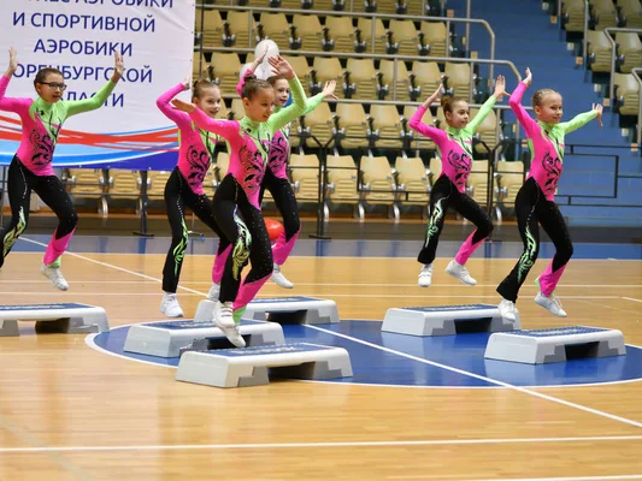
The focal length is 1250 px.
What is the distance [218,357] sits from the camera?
23.7 feet

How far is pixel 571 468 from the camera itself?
214 inches

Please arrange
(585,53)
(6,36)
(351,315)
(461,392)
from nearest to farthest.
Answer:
(461,392) < (351,315) < (6,36) < (585,53)

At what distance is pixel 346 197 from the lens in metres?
19.8

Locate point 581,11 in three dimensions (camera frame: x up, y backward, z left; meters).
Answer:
(4.43, -24.15, -5.02)

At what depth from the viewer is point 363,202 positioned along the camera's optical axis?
20236 millimetres

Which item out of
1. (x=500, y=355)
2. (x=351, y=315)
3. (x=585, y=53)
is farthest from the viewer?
(x=585, y=53)

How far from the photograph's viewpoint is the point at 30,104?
971 centimetres

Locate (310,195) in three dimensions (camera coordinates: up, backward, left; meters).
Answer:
(0.70, -19.42, 0.17)

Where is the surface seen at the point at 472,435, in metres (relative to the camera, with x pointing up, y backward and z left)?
(-0.95, -6.09, -0.74)

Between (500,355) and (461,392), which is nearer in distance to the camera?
(461,392)

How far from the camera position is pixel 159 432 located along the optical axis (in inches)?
233

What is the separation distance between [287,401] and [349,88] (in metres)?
14.2

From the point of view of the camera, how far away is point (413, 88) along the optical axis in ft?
69.2

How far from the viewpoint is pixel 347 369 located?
768 centimetres

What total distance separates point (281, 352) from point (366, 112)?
14.1 m

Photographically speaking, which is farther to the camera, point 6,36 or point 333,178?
point 333,178

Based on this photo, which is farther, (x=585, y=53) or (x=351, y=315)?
(x=585, y=53)

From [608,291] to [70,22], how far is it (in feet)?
24.4

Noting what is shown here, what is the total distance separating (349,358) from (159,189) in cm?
1162

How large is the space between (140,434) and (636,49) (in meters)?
19.3

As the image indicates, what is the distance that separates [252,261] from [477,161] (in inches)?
517

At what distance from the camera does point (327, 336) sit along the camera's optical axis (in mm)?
9414
